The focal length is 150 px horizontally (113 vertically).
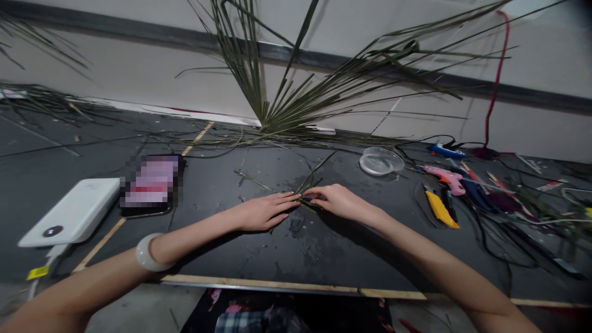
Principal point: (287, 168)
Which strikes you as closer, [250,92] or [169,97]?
[250,92]

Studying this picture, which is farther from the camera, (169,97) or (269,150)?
(169,97)

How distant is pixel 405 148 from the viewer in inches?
22.24

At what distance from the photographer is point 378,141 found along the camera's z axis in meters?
0.563

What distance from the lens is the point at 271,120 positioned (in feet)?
1.550

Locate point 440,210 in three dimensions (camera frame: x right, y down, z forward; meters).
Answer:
(0.384, 0.141, 0.367)

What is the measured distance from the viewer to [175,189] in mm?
339

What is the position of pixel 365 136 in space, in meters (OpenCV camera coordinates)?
(0.299, -0.160, 0.560)

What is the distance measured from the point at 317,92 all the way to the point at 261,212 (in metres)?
0.440

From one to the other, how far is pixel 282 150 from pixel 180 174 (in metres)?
0.282

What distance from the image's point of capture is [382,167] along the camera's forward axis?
445 millimetres

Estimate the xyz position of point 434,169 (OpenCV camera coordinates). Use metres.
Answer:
(0.471, 0.004, 0.469)

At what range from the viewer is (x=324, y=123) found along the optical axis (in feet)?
1.901

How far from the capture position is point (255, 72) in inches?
14.96

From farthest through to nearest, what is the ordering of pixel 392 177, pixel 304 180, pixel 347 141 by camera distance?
pixel 347 141
pixel 392 177
pixel 304 180

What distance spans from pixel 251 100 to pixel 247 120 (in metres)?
0.133

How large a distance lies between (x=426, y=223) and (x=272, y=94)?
0.639 meters

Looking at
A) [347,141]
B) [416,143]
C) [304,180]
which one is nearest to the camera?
[304,180]

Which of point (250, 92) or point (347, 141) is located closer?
point (250, 92)

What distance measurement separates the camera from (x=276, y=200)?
31.0 centimetres

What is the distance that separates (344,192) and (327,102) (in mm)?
363

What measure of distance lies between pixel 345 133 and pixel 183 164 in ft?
1.824

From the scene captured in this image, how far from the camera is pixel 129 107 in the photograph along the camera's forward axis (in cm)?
53.2
